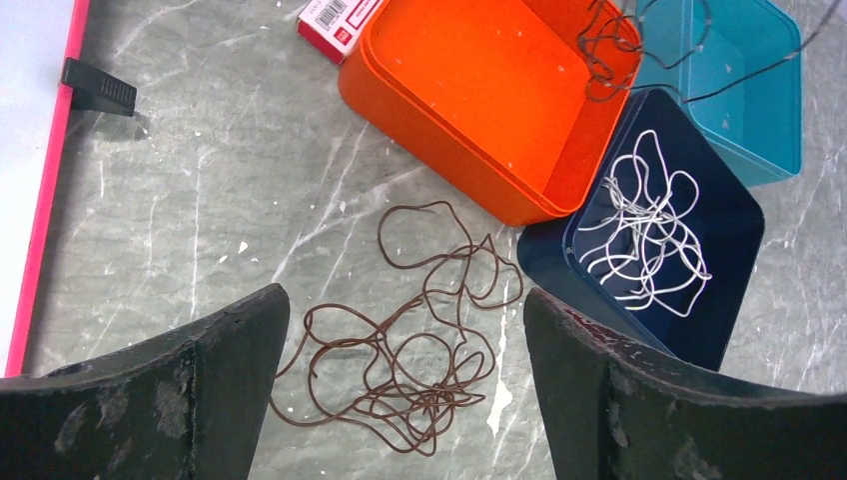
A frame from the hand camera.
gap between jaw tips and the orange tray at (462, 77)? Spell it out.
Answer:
Twenty-four centimetres.
